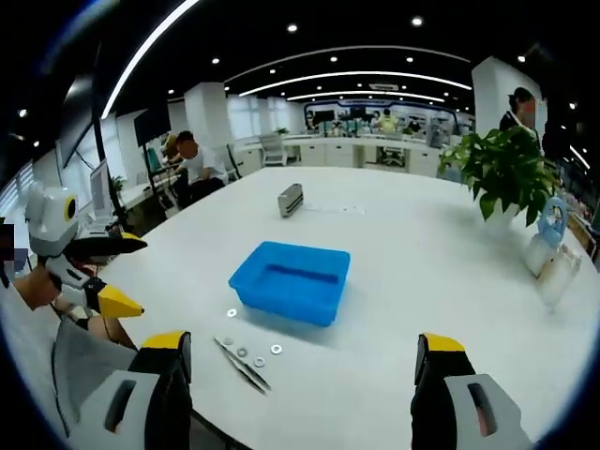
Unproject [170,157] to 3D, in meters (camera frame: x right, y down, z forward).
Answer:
(-1.635, -1.000, 1.907)

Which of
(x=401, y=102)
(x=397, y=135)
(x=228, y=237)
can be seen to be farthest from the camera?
(x=401, y=102)

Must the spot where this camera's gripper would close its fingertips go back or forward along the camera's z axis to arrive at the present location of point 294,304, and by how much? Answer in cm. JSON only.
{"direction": "forward", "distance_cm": 12.8}

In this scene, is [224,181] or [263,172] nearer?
[263,172]

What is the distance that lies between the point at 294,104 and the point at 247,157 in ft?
12.47

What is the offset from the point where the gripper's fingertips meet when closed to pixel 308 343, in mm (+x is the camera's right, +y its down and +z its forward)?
(5, 81, 119)

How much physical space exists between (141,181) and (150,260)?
3.39 m

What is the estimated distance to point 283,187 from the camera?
2.728ft

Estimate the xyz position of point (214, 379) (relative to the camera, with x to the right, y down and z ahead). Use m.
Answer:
(-0.118, 0.187, 0.197)

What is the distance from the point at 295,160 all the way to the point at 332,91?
349.4 cm

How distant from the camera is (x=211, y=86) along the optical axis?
2.87 metres

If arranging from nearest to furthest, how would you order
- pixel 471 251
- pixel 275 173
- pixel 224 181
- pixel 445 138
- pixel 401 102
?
pixel 471 251 → pixel 275 173 → pixel 224 181 → pixel 445 138 → pixel 401 102

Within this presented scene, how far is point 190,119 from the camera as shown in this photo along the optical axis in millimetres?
3149

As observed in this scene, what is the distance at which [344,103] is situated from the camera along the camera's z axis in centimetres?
474.3

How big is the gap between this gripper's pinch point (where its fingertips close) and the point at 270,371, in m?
0.14

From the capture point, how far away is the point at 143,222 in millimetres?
1928

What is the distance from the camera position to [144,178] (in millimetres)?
2514

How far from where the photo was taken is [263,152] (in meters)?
2.80

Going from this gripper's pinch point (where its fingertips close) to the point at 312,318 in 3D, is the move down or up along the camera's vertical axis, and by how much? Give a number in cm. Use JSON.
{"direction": "down", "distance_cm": 4.8}

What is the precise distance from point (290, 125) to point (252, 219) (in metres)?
5.92

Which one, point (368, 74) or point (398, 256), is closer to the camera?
point (398, 256)

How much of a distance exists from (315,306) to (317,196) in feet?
1.73

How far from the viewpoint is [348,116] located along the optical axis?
178.99 inches

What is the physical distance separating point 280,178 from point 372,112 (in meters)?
5.28

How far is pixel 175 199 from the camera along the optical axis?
198.0 cm

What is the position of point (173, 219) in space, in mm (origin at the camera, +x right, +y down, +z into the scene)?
(-526, -78, 689)

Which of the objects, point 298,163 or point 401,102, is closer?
point 298,163
